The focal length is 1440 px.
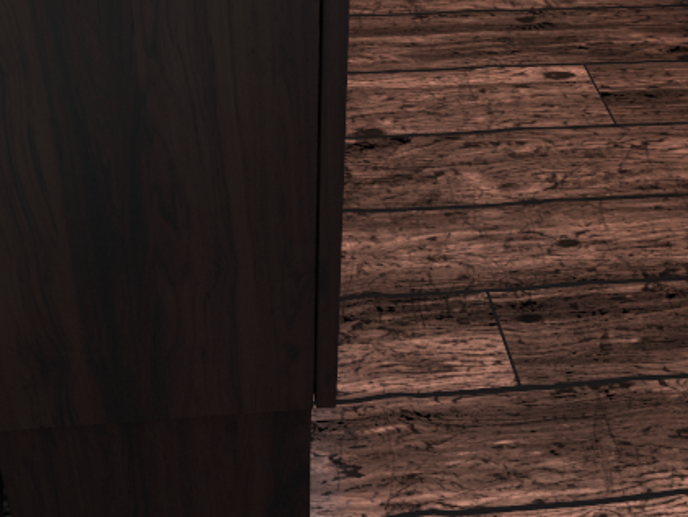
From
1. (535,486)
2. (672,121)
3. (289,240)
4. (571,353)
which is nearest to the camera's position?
(289,240)

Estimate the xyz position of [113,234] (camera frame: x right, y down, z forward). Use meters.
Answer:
(-0.20, -0.02, 1.28)

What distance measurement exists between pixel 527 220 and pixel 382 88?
43cm

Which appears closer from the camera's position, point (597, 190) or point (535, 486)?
point (535, 486)

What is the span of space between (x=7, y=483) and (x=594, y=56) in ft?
4.65

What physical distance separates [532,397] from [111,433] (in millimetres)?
576

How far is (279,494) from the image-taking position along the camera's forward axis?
158 cm

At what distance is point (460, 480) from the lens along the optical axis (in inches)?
66.4

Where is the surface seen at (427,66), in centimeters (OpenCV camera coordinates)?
(14, -33, 249)

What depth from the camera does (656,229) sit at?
2110mm

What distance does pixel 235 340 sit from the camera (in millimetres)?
1390

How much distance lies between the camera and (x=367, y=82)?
2437 mm

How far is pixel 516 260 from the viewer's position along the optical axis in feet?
6.69

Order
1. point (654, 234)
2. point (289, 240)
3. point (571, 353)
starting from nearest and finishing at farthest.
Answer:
point (289, 240) → point (571, 353) → point (654, 234)

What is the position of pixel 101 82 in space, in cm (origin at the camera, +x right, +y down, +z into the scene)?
(-19, -14, 118)

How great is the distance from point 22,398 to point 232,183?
33 cm

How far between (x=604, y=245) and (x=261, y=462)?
2.44 ft

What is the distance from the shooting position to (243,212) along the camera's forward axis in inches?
50.6

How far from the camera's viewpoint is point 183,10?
3.75ft

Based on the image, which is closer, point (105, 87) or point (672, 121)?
point (105, 87)

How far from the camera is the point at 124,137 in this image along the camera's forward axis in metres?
1.21

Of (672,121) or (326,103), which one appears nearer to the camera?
(326,103)

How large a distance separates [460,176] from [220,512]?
0.80m
